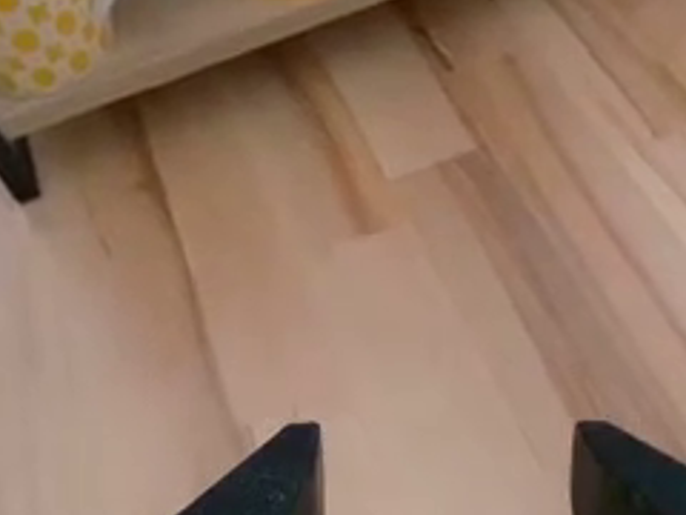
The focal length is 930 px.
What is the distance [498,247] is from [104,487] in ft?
0.580

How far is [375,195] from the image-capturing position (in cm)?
40.4

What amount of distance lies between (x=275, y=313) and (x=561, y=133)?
149mm

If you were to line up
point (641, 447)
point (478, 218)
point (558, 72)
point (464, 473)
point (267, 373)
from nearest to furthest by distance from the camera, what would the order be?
point (641, 447)
point (464, 473)
point (267, 373)
point (478, 218)
point (558, 72)

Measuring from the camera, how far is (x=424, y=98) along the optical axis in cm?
43.6

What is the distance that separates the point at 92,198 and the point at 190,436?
0.139m

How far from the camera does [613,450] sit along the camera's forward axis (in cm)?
9.5

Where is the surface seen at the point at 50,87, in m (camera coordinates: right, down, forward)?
(-0.124, -0.072, 0.403)

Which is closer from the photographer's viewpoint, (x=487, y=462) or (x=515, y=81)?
(x=487, y=462)

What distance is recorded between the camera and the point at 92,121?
46.3 cm

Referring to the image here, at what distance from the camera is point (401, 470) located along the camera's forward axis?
1.053 feet

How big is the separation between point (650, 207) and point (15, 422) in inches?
10.42

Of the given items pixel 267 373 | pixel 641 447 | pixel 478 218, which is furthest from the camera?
pixel 478 218

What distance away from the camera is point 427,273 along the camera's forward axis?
1.225 ft

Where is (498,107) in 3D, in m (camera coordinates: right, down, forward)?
(0.071, -0.068, 0.426)

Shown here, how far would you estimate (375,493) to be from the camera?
31.7 cm

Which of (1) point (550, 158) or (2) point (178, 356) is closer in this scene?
(2) point (178, 356)

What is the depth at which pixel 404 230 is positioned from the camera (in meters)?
0.388

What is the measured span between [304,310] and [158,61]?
0.131m

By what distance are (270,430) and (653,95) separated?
22.6 centimetres

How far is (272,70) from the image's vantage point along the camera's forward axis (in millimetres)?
466

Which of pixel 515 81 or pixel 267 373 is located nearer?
pixel 267 373

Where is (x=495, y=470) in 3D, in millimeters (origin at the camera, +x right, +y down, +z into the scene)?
(53, 73, 315)
